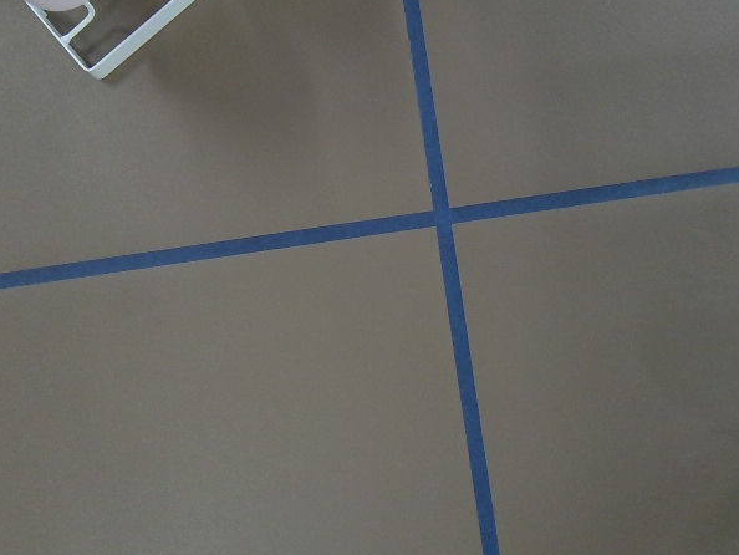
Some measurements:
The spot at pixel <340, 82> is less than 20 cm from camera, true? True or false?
False.

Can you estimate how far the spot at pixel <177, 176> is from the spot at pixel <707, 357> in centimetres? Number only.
34.6

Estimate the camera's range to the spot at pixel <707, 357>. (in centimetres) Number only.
34.8

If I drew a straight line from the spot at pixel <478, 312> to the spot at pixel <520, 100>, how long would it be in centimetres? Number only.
13.5

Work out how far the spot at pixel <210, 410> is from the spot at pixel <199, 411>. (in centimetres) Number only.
0.7

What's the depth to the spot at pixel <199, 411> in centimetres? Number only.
36.4

